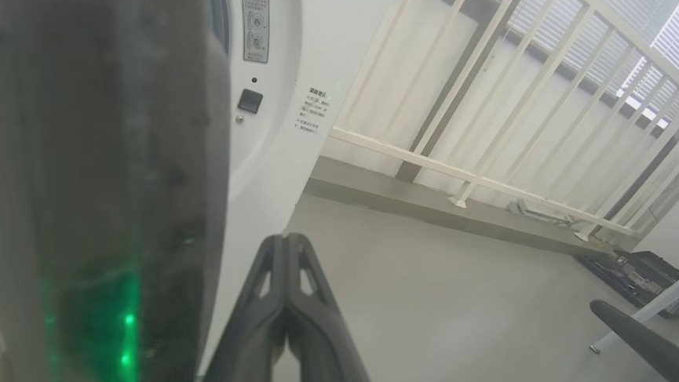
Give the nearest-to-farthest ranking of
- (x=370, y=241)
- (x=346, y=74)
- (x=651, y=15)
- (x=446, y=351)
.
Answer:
(x=346, y=74) → (x=446, y=351) → (x=370, y=241) → (x=651, y=15)

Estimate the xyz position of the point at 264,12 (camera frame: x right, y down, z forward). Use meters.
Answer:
(-0.068, -0.163, 0.341)

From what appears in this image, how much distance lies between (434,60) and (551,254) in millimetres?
1053

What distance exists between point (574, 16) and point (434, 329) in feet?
3.783

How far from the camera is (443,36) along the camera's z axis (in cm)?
131.8

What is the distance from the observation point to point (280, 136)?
402 millimetres

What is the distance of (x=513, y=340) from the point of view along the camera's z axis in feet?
3.563

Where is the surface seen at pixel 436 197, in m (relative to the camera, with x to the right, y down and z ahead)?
(0.388, 0.026, 1.630)

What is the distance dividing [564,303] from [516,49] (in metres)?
0.887

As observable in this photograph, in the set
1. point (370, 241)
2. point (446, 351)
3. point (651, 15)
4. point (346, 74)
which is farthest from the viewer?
point (651, 15)

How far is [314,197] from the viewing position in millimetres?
1330

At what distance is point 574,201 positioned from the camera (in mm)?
1857

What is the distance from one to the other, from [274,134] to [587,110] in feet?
5.270

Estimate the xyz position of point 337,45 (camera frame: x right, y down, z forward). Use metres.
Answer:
(-0.002, -0.140, 0.369)

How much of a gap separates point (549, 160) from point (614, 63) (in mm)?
419

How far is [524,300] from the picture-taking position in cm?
132.2

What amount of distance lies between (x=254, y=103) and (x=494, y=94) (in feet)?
4.142

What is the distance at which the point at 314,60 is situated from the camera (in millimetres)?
369

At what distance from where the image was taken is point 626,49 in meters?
1.486

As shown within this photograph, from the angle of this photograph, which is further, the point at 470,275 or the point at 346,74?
the point at 470,275

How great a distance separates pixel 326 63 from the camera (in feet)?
1.228

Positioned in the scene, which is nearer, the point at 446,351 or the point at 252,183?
the point at 252,183
